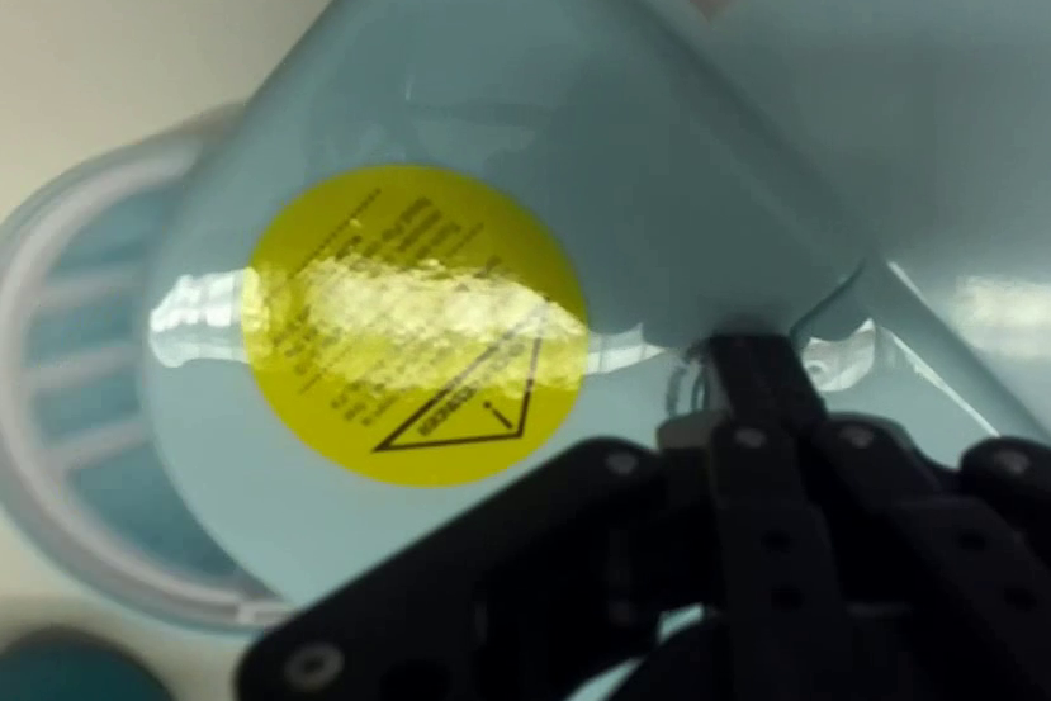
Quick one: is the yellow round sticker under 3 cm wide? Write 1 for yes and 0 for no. 0
